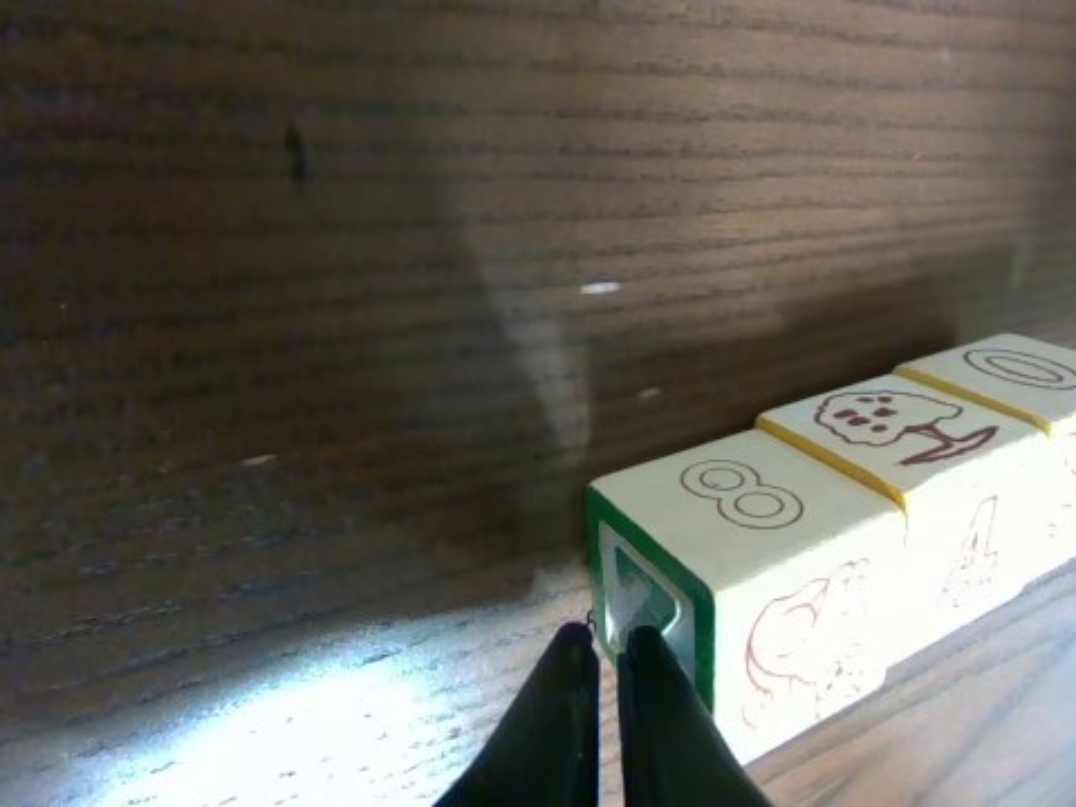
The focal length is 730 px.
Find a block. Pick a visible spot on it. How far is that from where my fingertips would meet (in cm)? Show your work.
Where the fingertips would meet: pixel (603, 662), depth ≈ 9.5 cm
Block: pixel (747, 545), depth ≈ 8.5 cm
Ahead = object depth − fingertip depth = 8.5 − 9.5 = -1.0 cm
Right of the fingertips ≈ 1.7 cm
Down from the fingertips ≈ -1.7 cm
Straight-line distance = √(ahead² + right² + down²) = √((-1.0)² + 1.7² + (-1.7)²) = 2.6 cm
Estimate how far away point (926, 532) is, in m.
0.094
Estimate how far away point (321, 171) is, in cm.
7.1
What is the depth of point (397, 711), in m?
0.097
